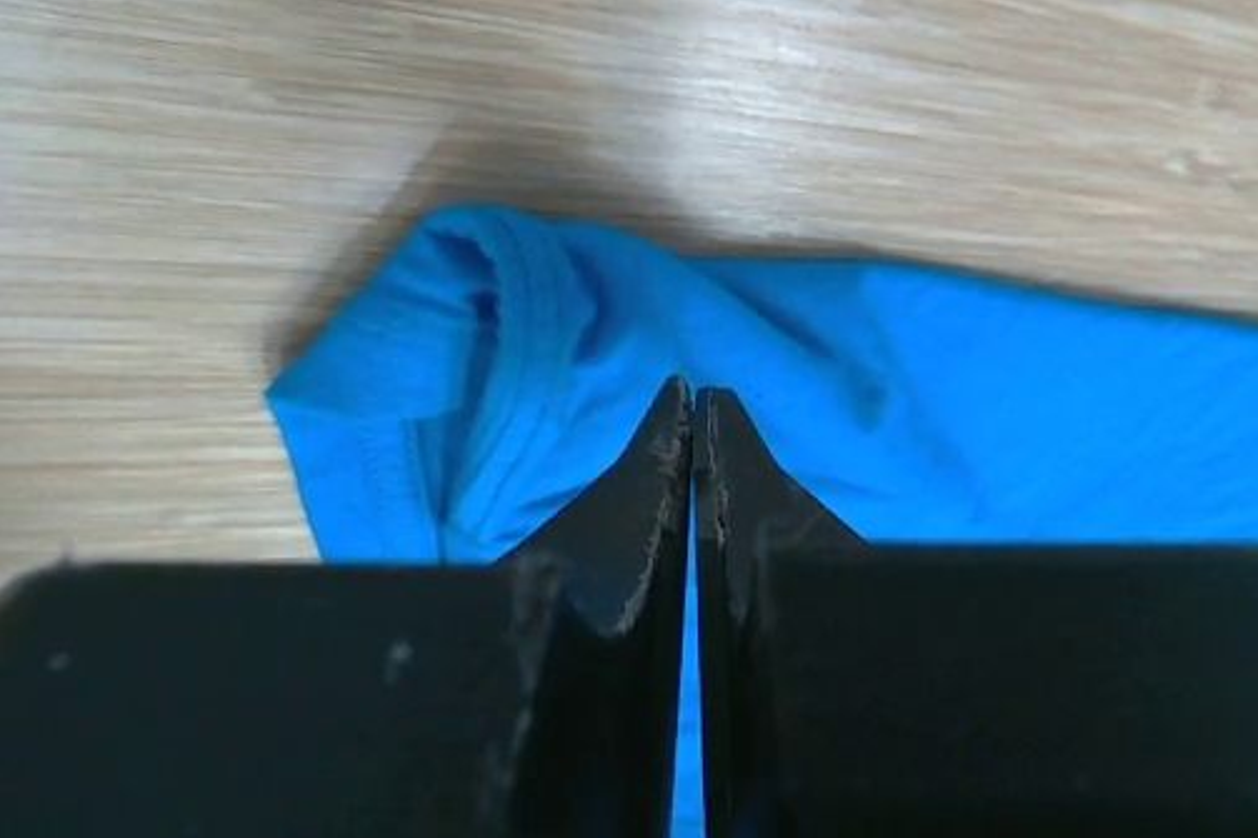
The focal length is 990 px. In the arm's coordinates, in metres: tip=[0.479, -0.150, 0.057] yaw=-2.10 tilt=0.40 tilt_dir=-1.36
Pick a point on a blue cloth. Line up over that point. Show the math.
Blue cloth: pixel (944, 403)
Spot straight below the gripper: (644, 283)
Error right in the picture ≈ 0.070 m
Error up in the picture ≈ -0.053 m
Picture right, in the arm's axes = (cos(yaw), sin(yaw)) = (cos(-2.10), sin(-2.10)) = (-0.505, -0.863)
Picture up, in the arm's axes = (-sin(yaw), cos(yaw)) = (0.863, -0.505)
Move = error right × picture right + error up × picture up = 0.070 × (-0.505, -0.863) + (-0.053) × (0.863, -0.505) = (-0.081, -0.034) m
Goal = tip + move = (0.479, -0.150) + (-0.081, -0.034) = (0.398, -0.184) m
Distance to move = √((-0.081)² + (-0.034)²) = 0.088 m
Lined up already (within 0.02 m)? 0.088 ≥ 0.02, so no
